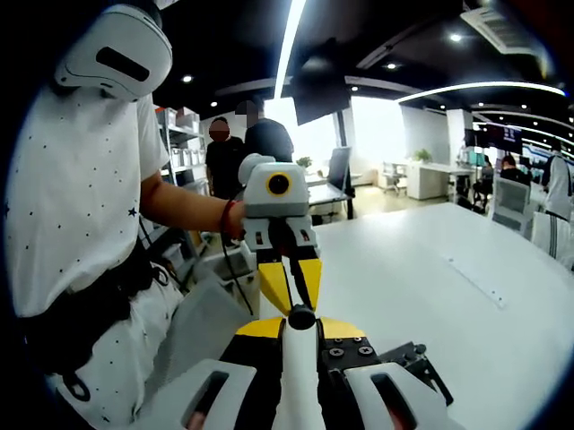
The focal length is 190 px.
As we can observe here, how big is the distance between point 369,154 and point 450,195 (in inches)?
92.80

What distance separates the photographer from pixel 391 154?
4462 millimetres

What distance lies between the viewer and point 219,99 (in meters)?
3.44

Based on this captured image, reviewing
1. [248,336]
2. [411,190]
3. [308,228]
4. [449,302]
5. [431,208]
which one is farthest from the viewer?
[411,190]

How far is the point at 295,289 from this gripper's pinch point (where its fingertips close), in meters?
0.38

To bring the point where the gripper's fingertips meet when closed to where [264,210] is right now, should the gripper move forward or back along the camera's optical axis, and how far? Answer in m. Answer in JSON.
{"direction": "forward", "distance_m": 0.091}

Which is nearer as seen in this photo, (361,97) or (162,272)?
(162,272)

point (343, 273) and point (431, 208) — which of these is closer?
point (343, 273)

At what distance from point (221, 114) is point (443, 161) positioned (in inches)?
252.67

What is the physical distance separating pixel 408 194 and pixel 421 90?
109.80 inches

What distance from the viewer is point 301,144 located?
4.20 metres

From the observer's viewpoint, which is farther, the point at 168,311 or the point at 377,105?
the point at 377,105

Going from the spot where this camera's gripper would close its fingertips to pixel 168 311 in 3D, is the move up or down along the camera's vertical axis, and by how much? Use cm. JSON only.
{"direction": "down", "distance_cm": 6.5}

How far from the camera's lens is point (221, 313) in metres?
0.33

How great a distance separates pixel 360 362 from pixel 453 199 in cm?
455.7

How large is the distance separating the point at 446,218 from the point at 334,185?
0.65 metres

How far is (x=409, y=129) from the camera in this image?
419.9 centimetres

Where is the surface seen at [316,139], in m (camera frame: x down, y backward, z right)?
(-2.095, -4.163, 0.468)

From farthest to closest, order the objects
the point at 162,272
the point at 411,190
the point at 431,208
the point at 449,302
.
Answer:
the point at 411,190
the point at 431,208
the point at 449,302
the point at 162,272

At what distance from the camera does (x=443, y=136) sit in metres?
4.05

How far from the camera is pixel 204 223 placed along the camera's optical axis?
32.3 centimetres

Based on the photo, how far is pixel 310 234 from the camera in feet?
0.68

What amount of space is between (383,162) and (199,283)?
4896 millimetres

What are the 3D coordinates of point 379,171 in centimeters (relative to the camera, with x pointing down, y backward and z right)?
(-145.2, -446.1, 216.5)

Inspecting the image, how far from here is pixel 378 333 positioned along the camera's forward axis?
1.043 feet

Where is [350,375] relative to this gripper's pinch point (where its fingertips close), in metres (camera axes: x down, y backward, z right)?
(-0.009, 0.075, 0.015)

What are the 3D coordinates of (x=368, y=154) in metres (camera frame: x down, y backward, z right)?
(-1.920, -4.498, 1.886)
